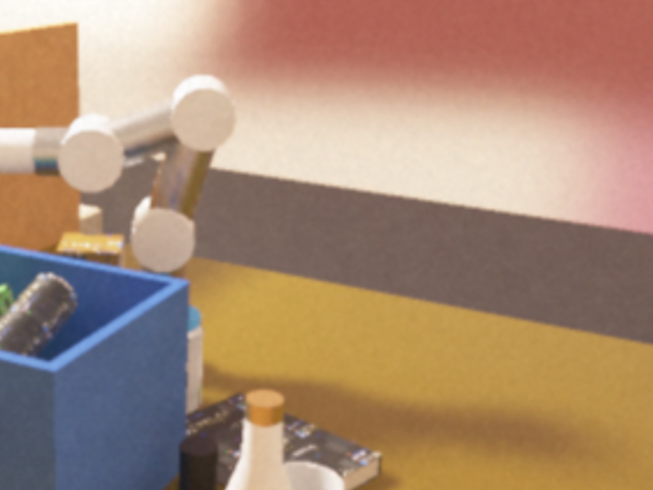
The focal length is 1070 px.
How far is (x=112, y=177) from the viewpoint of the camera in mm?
1286

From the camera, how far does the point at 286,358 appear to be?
1499 millimetres

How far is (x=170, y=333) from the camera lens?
1.100 meters

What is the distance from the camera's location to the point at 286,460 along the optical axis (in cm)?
117.4

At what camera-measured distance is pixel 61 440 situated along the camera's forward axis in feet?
3.013

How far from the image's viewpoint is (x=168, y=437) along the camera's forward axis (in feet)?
3.725

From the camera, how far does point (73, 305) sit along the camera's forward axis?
1.104m
